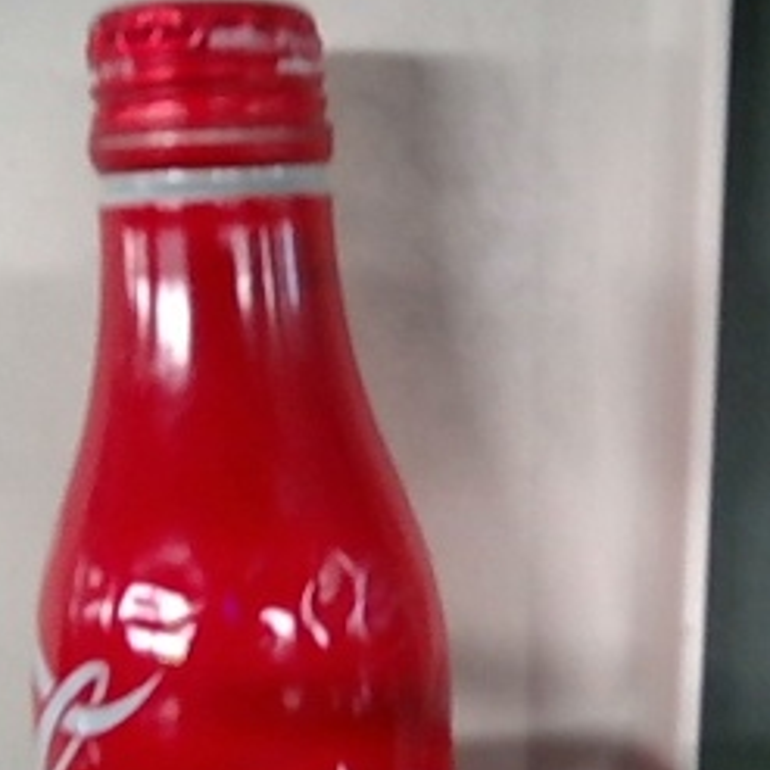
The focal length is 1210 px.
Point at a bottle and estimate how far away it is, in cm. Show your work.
Location: (244, 659)
Opposite edges: (44, 587), (427, 576)
Span in pixels = sqrt((427 - 44)^2 + (587 - 576)^2) = 383 px
Real span: about 4.4 cm
Distance from the camera = focal length * real span / span in pixels = 1210 * 4.4 / 383 = 13.9 cm
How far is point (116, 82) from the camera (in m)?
0.132
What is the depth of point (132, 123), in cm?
13.1
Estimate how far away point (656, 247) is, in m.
0.178
